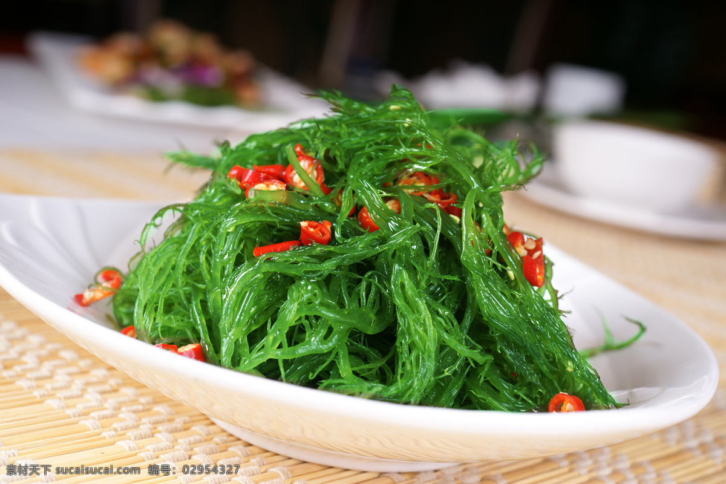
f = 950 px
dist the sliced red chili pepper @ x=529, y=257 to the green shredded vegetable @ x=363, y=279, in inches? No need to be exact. 2 in.
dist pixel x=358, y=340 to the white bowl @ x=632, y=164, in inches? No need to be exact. 12 in.
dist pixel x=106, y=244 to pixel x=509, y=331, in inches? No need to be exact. 6 in.
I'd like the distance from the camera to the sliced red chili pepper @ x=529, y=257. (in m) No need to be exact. 0.31 m.
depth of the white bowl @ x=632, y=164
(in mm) 532 mm.
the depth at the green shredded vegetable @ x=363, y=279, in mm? 283 mm.
